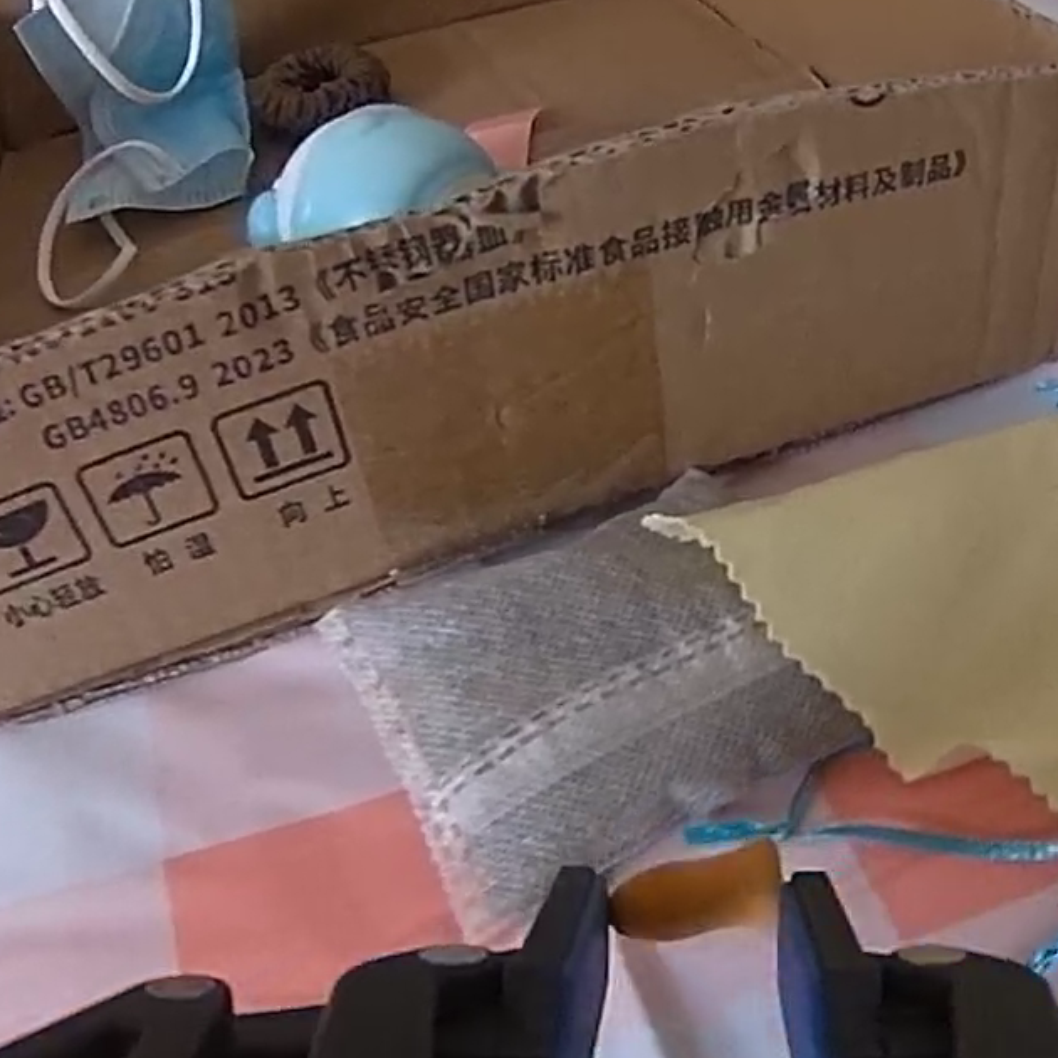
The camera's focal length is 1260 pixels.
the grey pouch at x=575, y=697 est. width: 6 centimeters.
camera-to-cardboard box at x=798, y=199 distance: 20 centimeters.
